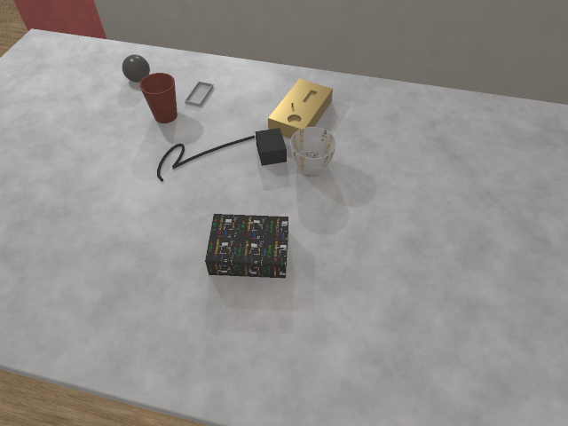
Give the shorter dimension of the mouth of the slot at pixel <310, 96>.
~0.017 meters.
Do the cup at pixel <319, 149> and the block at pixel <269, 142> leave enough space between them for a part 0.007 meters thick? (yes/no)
Yes.
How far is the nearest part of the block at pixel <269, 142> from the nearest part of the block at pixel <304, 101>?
~0.018 meters.
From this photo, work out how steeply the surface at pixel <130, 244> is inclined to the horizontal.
~0°.
